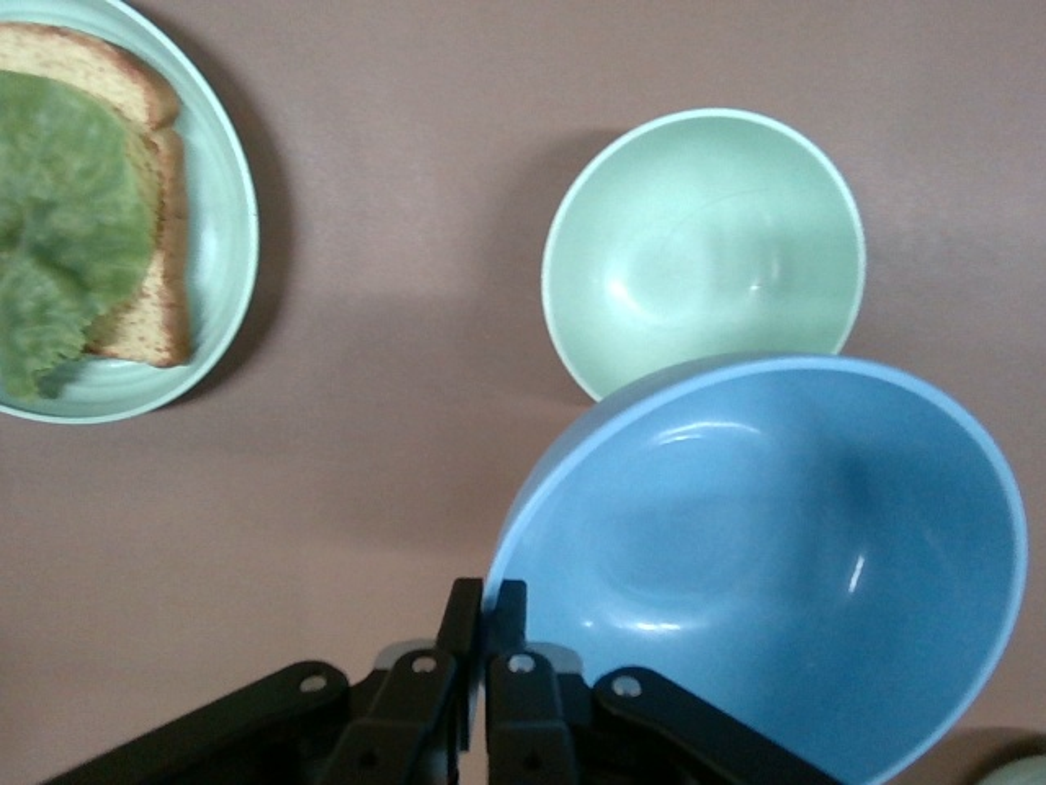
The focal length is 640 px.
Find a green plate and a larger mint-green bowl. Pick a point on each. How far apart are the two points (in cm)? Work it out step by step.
Green plate: at (231, 215), depth ≈ 30.4 cm
Larger mint-green bowl: at (703, 246), depth ≈ 30.4 cm
Difference in the image plane ≈ 22.8 cm
Depth difference = 30.4 - 30.4 = 0.0 cm
Straight-line distance = √(difference in the image plane² + depth difference²) = √(22.8² + 0.0²) = 22.8 cm
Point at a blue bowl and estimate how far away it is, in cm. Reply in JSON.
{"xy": [768, 558], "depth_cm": 19.2}
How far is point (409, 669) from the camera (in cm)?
11.7
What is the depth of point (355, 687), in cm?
11.8
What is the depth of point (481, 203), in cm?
30.9
